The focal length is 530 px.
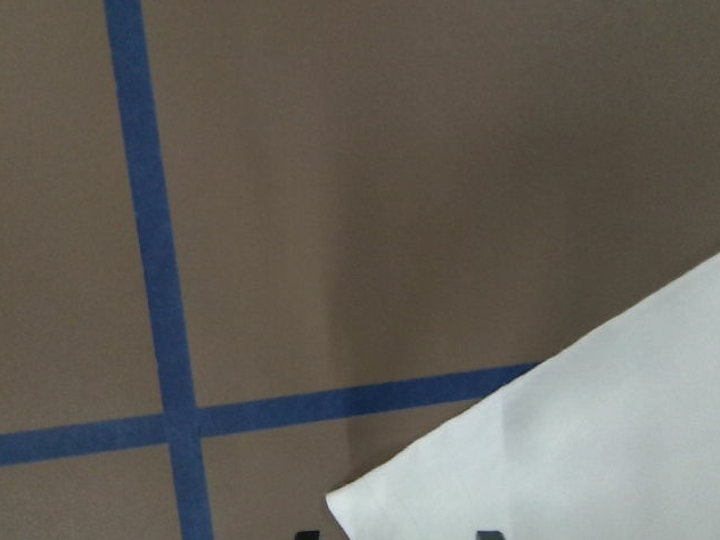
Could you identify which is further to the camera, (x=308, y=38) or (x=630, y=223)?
(x=630, y=223)

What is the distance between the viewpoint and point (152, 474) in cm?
17.0

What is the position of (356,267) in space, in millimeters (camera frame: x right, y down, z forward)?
(-1, -1, 171)

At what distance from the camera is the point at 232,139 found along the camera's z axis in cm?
16.1

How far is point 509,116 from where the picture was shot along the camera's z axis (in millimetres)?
172

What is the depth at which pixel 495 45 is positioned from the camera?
0.169 metres

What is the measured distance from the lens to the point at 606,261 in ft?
0.598

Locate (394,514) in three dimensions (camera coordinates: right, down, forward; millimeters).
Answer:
(12, 84, 181)

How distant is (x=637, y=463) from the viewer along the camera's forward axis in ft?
0.627

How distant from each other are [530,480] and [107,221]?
16.4 cm

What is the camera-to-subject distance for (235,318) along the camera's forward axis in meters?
0.168

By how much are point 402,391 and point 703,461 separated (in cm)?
11.9

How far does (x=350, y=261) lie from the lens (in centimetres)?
17.0

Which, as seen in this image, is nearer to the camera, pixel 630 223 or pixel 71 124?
pixel 71 124

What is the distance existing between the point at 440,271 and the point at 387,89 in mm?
60

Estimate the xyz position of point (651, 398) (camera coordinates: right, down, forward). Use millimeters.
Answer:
(104, 46, 189)

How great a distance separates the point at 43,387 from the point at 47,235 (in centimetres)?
4.7

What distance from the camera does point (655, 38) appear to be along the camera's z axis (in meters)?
0.175

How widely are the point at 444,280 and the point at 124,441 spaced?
0.376 feet

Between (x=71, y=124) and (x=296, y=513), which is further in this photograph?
(x=296, y=513)

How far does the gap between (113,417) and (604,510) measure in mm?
173
